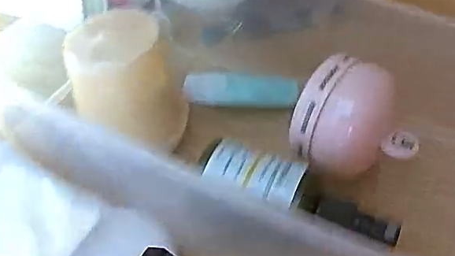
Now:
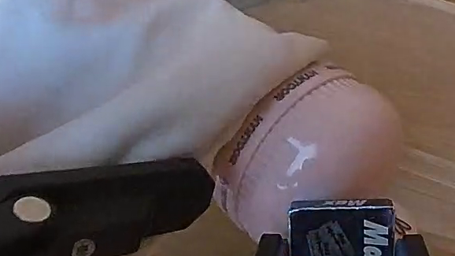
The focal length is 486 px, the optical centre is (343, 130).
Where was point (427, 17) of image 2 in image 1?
[425, 28]
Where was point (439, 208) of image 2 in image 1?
[430, 155]
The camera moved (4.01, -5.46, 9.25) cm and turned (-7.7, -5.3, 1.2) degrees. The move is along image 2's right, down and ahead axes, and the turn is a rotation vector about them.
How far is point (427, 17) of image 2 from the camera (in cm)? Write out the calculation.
Same point in image 1: (425, 28)
Lens distortion: small
Corrected for the turn = (425, 28) rotated by (7.7, 5.3, -1.2) degrees = (473, -48)
Disparity in y = -48 - 17 = -65 px
Pixels from centre = -48 - 130 = -178 px
Depth = (focal length × move down - pixels from centre × move ahead) / disparity = (486 × (-5.46) - (-178) × 9.25) / (-65) = (-2653.56 - (-1646.5)) / (-65) = -1007.06 / (-65) = 15.5 cm
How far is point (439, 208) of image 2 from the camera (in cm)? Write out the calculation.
Same point in image 1: (430, 155)
Lens distortion: small
Corrected for the turn = (430, 155) rotated by (7.7, 5.3, -1.2) degrees = (477, 87)
Disparity in y = 87 - 208 = -121 px
Pixels from centre = 87 - 130 = -43 px
Depth = (focal length × move down - pixels from centre × move ahead) / disparity = (486 × (-5.46) - (-43) × 9.25) / (-121) = (-2653.56 - (-397.75)) / (-121) = -2255.81 / (-121) = 18.6 cm
